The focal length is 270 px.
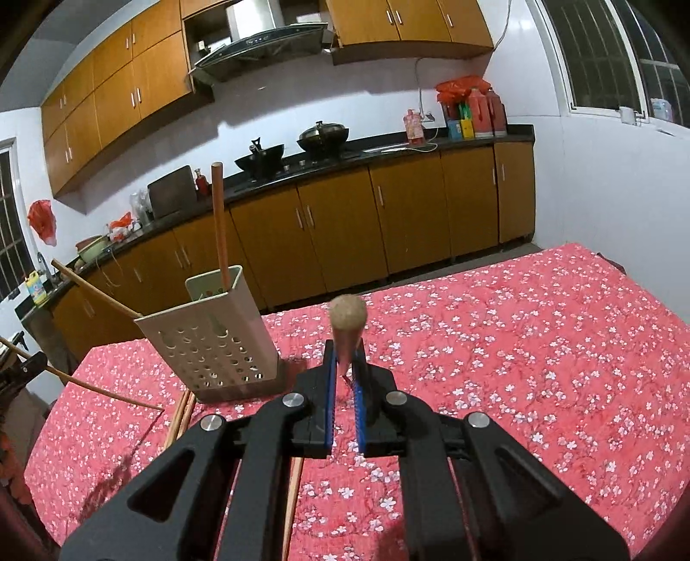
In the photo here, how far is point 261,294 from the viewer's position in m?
1.525

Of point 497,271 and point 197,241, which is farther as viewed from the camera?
point 197,241

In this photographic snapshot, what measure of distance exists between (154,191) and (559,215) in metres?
2.851

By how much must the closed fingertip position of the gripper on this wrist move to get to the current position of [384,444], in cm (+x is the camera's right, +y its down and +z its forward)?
(1.0, 1.0, -6.4)

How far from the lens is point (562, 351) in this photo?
0.225 metres

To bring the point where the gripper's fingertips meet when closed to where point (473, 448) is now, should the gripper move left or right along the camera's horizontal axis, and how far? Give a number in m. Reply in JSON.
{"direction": "right", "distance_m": 0.034}

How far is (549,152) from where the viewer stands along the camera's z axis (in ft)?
3.768

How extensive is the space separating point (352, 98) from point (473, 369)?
188.2 centimetres

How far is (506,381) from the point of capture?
22.4cm

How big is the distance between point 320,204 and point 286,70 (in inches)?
43.77

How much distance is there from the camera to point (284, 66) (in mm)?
1379

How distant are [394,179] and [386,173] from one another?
0.055 metres

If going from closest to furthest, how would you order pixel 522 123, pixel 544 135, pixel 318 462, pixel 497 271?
1. pixel 318 462
2. pixel 497 271
3. pixel 544 135
4. pixel 522 123

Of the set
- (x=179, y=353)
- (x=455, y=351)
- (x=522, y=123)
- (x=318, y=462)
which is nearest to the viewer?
(x=318, y=462)

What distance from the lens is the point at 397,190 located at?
1.340 meters

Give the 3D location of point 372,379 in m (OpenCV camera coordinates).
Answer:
(0.010, 0.036, 0.091)

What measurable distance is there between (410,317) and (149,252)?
5.215ft

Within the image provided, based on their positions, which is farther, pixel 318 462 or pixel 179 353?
pixel 179 353

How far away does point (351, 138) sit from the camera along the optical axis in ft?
5.511

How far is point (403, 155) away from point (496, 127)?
0.846 meters

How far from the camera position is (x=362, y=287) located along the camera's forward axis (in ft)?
5.318

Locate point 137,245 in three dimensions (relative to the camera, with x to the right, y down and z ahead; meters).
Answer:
(-1.268, -0.212, 1.256)

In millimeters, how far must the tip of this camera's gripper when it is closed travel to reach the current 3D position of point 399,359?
187

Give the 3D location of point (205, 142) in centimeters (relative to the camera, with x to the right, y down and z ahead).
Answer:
(-100.5, -99.7, 154.3)

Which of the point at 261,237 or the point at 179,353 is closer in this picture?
the point at 179,353

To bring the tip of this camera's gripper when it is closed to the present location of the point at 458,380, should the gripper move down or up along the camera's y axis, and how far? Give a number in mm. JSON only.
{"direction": "down", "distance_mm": 68}

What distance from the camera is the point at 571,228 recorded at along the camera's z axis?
1183mm
